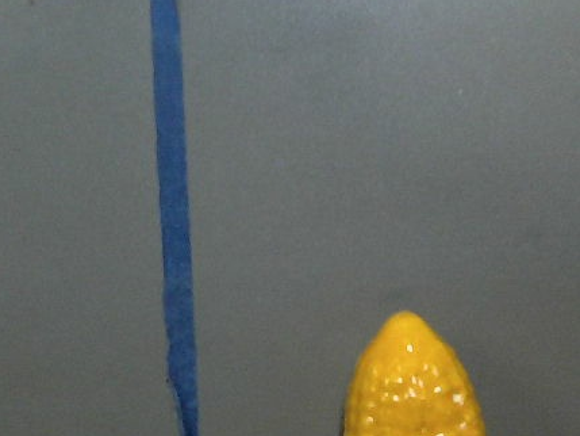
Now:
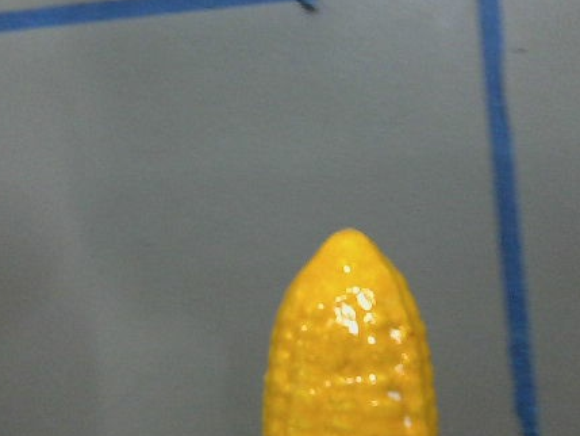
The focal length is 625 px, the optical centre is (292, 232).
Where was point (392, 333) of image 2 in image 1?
moved
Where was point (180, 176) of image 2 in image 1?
out of view
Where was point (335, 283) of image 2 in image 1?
moved
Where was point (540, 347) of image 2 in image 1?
[202, 297]
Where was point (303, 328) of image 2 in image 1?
moved
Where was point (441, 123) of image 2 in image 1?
[79, 2]
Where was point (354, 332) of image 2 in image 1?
moved
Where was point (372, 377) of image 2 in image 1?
moved
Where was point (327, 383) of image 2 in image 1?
moved
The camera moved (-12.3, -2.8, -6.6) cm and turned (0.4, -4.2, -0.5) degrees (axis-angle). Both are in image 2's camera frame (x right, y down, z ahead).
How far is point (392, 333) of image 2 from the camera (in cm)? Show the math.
In image 1: it moved, so can't triangulate
Depth by eye ≈ 13.6 cm
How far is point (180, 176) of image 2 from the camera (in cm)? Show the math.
In image 1: out of view, so can't triangulate
Depth by eye ≈ 29.7 cm
